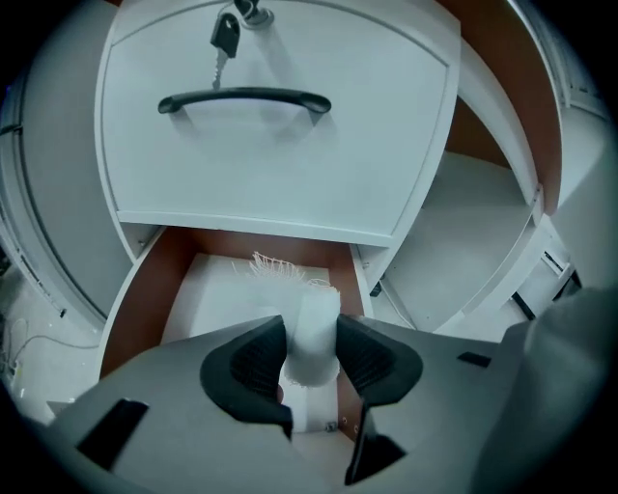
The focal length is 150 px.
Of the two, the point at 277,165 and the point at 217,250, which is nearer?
the point at 277,165

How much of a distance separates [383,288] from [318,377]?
80.1 centimetres

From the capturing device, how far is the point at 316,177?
4.49 inches

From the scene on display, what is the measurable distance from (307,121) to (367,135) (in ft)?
0.160

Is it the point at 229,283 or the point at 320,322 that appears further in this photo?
the point at 229,283

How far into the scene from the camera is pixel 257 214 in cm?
12.8

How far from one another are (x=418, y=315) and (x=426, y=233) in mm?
398

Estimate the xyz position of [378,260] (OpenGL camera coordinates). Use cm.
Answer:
(8.7, -2.0, -17.4)

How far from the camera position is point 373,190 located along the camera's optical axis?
12.5cm

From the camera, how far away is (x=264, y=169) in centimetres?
10.6

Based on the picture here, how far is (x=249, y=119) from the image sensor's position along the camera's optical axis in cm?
8.2

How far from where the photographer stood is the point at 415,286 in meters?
0.620

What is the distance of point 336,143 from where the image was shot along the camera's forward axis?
99mm

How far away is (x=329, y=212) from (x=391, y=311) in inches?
29.31

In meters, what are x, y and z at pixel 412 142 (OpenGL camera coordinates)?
(0.093, 0.093, -0.099)

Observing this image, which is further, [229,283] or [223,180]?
[229,283]

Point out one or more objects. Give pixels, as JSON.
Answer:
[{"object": "key", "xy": [224, 40]}, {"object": "black handle", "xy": [245, 94]}]

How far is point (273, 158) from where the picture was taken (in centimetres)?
10.2
